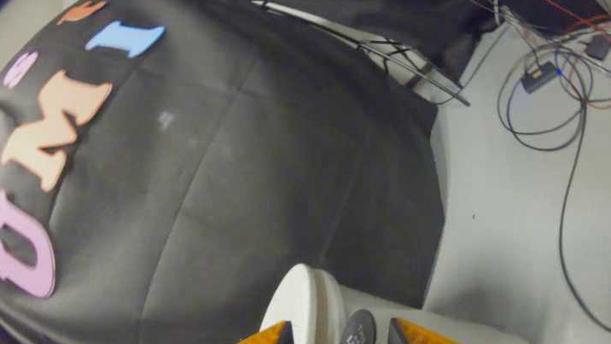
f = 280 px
Along the camera's viewing axis, point (460, 72) is 864 mm out.
Point (300, 182) sits 607 mm from the camera.
The direct distance between point (503, 131) and point (460, 72) works out to 493 mm.
Point (246, 100) sits 628 mm from the camera.
Point (108, 170) lies at a distance from point (300, 182) of about 498 mm.
The photo places point (108, 170) at a depth of 565 mm.
In the real scene, point (246, 100) and point (205, 253) are separated by 408 mm, point to point.
